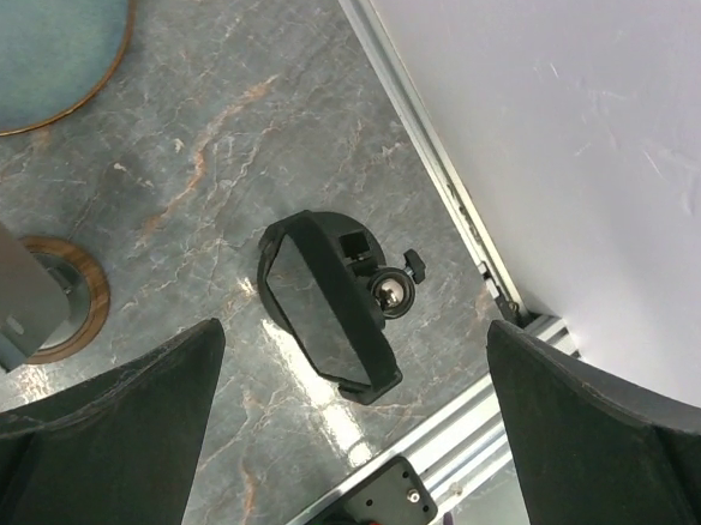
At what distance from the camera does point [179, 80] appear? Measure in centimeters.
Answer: 37.7
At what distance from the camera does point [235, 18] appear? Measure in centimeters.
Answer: 39.0
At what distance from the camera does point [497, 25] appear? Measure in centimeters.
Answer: 33.6
